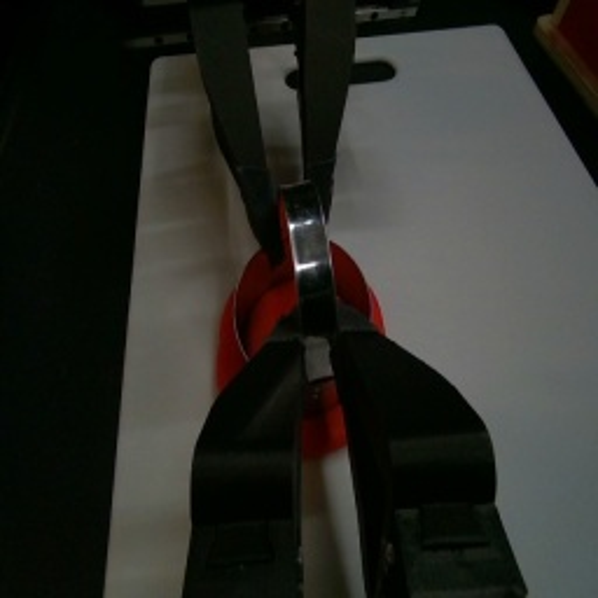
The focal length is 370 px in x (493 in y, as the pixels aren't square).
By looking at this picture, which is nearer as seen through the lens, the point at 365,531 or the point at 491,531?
the point at 491,531

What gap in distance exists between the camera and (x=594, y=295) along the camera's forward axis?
0.20 m

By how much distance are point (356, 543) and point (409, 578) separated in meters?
0.09

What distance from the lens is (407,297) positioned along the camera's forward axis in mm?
191

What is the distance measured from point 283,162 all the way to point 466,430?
176 millimetres

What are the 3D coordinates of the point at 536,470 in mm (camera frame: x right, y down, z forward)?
(106, 57, 162)

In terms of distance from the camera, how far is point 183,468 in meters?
0.15

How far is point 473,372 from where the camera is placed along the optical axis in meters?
0.18

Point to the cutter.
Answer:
(307, 234)

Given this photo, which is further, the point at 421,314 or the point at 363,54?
the point at 363,54

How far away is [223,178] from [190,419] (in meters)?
0.11

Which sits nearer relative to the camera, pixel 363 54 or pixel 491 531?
pixel 491 531

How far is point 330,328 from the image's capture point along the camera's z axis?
0.401 feet

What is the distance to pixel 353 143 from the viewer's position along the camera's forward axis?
0.23m

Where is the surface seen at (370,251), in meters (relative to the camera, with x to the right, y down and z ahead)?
(0.039, -0.020, 0.201)

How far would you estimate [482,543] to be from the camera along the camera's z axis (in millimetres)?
66

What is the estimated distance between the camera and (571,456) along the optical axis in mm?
165

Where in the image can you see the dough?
[241,332]
